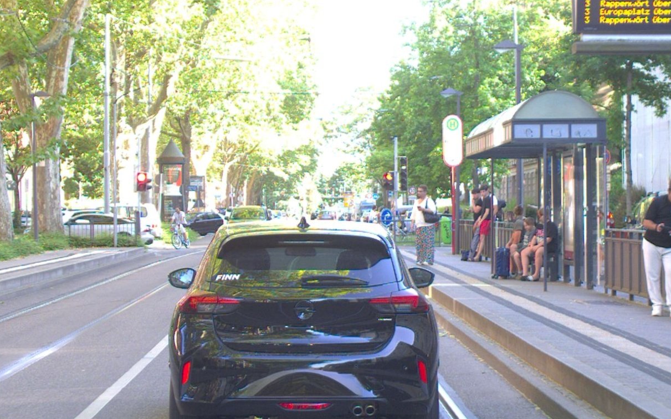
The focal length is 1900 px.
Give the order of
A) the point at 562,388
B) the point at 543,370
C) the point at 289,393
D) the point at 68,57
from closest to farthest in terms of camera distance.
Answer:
the point at 289,393, the point at 562,388, the point at 543,370, the point at 68,57

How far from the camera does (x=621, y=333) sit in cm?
1828

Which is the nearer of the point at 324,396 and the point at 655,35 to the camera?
the point at 324,396

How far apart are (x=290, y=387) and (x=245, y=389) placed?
0.92 ft

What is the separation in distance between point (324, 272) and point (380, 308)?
418 millimetres

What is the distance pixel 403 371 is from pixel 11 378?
7.25 meters

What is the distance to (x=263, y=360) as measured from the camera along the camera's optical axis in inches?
439

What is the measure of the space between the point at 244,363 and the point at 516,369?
20.6 ft

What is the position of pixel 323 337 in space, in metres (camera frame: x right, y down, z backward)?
(-0.07, 0.75, -11.10)

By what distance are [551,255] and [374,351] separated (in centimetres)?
2112

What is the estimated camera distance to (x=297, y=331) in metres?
11.1

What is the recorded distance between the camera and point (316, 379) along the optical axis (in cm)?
1101

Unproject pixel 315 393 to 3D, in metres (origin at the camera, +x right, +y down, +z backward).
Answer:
(-0.12, 1.06, -11.03)

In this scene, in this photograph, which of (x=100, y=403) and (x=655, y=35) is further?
(x=655, y=35)

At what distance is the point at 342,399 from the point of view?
36.2ft

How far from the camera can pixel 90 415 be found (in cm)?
1387

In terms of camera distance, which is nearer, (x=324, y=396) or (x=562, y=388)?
(x=324, y=396)

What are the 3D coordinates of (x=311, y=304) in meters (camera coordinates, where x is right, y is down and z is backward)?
(-0.14, 0.56, -11.21)

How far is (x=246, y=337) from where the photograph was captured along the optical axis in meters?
11.2

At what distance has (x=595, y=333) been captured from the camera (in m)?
18.2

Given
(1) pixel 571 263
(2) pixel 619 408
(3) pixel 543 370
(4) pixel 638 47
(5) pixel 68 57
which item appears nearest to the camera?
(2) pixel 619 408

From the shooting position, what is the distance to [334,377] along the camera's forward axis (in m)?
11.0

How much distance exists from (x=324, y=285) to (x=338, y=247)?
481 millimetres
